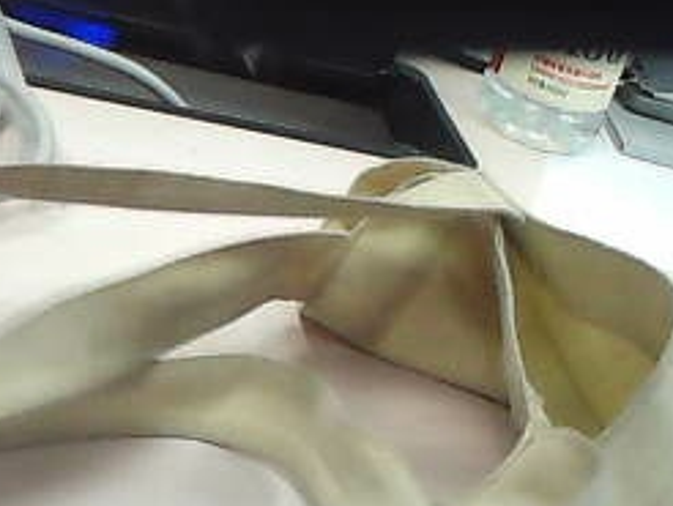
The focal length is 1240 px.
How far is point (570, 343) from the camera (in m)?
0.372
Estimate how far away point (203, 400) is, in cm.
34.8
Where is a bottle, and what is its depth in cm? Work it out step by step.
Pixel: (548, 99)
Edges: (485, 101), (611, 101)
Span in the image = 611 - 485 = 126 px
True span ~ 6.2 cm
Distance from the camera = focal length * true span / span in the image = 1240 * 6.2 / 126 = 61.0 cm
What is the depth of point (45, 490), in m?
0.315
